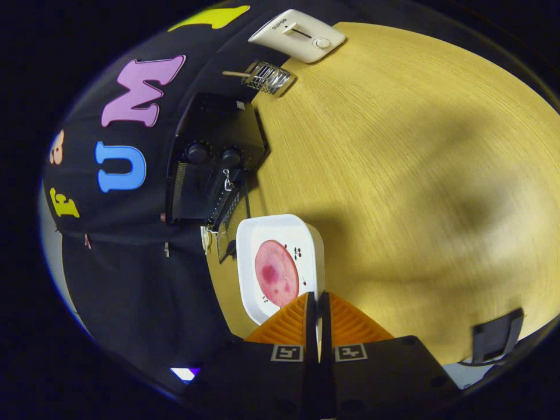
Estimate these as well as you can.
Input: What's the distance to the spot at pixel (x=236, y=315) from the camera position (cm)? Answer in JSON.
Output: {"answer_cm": 60.3}
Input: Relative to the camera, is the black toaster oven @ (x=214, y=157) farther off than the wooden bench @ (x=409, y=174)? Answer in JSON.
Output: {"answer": true}
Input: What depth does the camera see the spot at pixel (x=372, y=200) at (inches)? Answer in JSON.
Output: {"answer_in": 7.5}
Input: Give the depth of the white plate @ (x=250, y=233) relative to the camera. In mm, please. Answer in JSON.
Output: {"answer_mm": 251}
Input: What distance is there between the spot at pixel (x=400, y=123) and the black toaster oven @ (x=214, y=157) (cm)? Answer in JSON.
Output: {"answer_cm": 29.6}
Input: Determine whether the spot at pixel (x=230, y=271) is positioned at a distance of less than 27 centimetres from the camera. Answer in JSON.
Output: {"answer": false}
